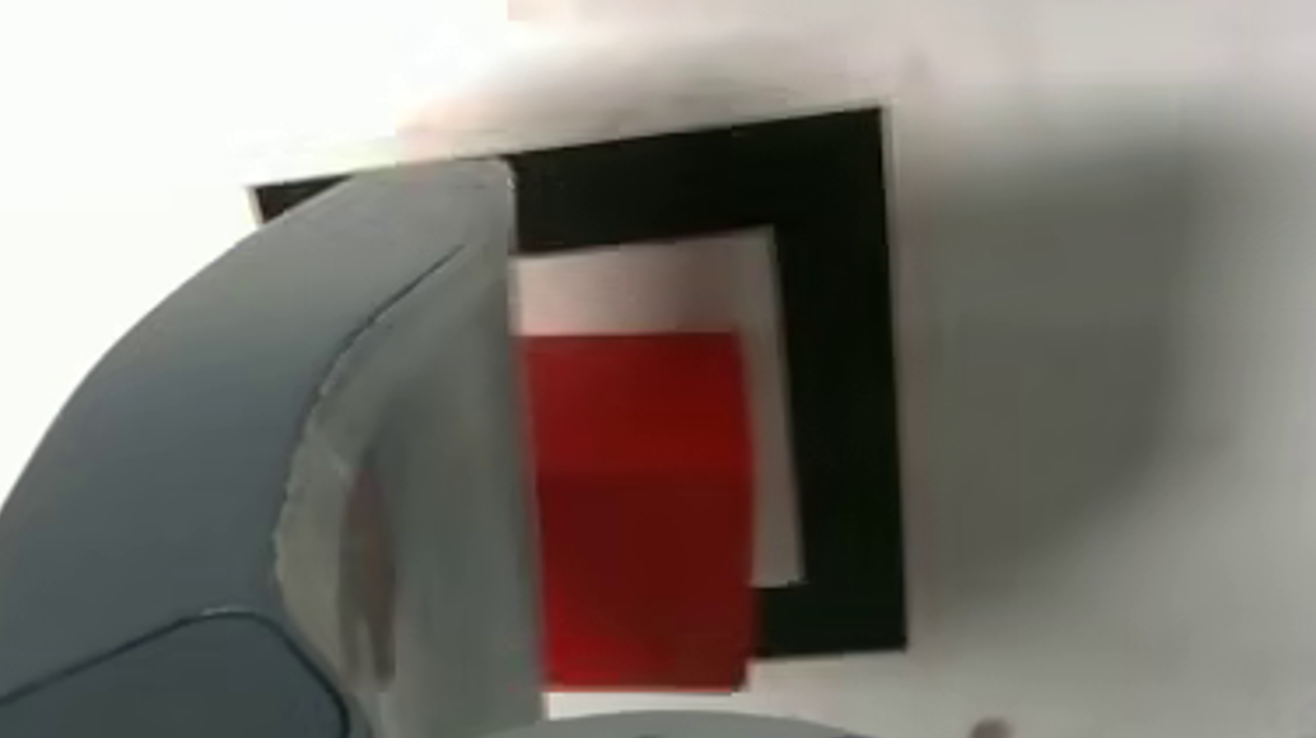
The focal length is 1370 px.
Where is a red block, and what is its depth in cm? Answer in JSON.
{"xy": [642, 459], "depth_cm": 19.1}
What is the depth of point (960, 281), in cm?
21.1
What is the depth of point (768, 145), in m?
0.204
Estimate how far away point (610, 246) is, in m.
0.214
